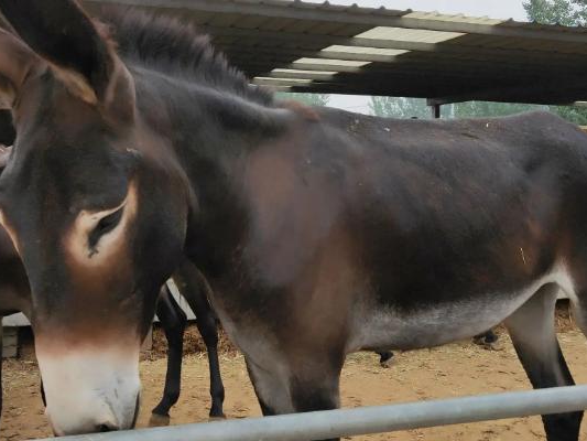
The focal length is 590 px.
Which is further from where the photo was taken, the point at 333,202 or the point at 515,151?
the point at 515,151

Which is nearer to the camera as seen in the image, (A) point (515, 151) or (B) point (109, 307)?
(B) point (109, 307)

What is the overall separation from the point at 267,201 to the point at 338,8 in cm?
377

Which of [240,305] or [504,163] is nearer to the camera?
[240,305]

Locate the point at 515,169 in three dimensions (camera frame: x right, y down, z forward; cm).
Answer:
(86, -20, 225)

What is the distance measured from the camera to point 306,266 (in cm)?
172

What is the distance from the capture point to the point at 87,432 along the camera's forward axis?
126 cm

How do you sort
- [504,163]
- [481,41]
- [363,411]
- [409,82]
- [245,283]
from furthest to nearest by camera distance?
1. [409,82]
2. [481,41]
3. [504,163]
4. [245,283]
5. [363,411]

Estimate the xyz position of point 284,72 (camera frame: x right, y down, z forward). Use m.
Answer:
(-0.12, -2.04, 8.08)

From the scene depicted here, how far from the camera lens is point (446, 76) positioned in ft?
27.4

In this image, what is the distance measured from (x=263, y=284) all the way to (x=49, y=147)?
2.30ft

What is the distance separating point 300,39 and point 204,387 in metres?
3.52

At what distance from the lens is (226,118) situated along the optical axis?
70.1 inches

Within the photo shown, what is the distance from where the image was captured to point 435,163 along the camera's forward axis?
82.7 inches

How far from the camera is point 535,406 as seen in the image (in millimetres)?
1170

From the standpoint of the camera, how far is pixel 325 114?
2.06 m

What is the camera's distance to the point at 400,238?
1.90 meters

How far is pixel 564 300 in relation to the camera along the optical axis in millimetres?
7525

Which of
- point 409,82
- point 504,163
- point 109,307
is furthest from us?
point 409,82

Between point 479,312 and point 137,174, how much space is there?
137 centimetres

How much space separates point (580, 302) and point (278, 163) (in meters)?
1.40

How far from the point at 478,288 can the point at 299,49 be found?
4905 millimetres

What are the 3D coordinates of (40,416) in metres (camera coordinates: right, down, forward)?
(-1.89, 1.46, 4.41)
